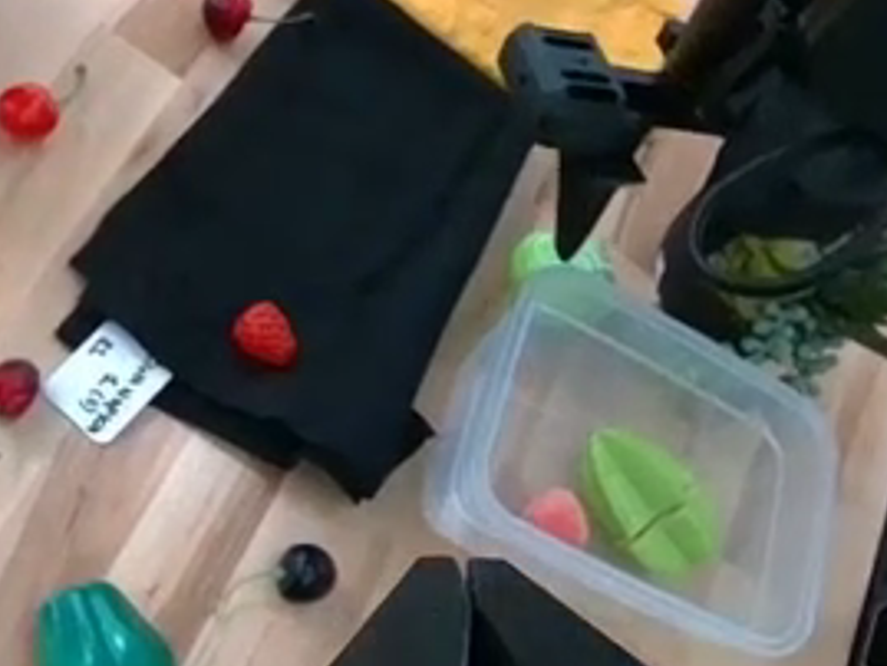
**Which vertical edge of the picture, right or left, is furthest from the red berry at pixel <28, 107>? Return JSON.**
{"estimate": "right"}

**If the photo were read like a map with north at the top, which of the white tag at pixel <107, 380> or the red berry would be further south? Return JSON.**
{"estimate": "the white tag"}

**Would recording the width of the black cloth at pixel <321, 202> in place of the width of the white tag at pixel <107, 380> underestimate or overestimate the true width of the white tag at pixel <107, 380>? Return JSON.**
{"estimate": "overestimate"}

**After a quarter turn clockwise of the image, which of the white tag at pixel <107, 380> or the red berry lies closer to the right edge? Return JSON.**
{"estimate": "the red berry"}

